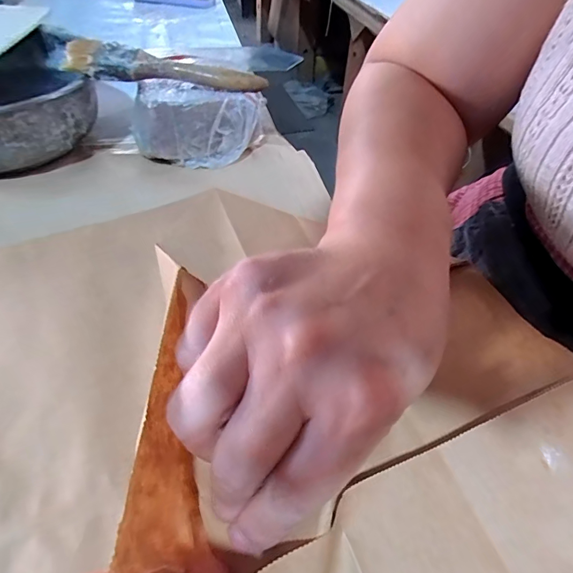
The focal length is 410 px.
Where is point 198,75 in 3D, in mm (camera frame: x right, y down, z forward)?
(-83, -199, 383)

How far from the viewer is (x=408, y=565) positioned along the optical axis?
14.5 cm

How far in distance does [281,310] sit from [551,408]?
133 mm

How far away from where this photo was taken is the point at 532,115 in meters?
0.200

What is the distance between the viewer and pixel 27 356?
8.95 inches

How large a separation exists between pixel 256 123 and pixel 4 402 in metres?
0.319

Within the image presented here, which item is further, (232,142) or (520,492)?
(232,142)

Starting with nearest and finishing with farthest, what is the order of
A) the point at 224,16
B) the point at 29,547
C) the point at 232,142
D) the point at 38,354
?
the point at 29,547, the point at 38,354, the point at 232,142, the point at 224,16

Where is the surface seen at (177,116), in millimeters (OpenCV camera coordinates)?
(-101, -158, 377)

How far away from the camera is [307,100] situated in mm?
2120

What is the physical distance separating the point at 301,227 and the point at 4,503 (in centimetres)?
21.7

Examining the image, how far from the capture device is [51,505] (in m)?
0.174

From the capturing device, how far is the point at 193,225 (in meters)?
0.280

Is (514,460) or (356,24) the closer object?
(514,460)

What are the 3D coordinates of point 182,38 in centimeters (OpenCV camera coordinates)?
(-17.4, -41.4, 67.8)

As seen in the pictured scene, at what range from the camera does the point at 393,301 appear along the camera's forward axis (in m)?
0.136

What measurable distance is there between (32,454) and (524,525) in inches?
8.31

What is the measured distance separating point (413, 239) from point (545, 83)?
0.366ft

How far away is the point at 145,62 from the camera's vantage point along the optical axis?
37.4 cm

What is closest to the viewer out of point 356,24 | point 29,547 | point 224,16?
point 29,547

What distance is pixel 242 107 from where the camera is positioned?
0.390m

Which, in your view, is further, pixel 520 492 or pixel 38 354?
pixel 38 354
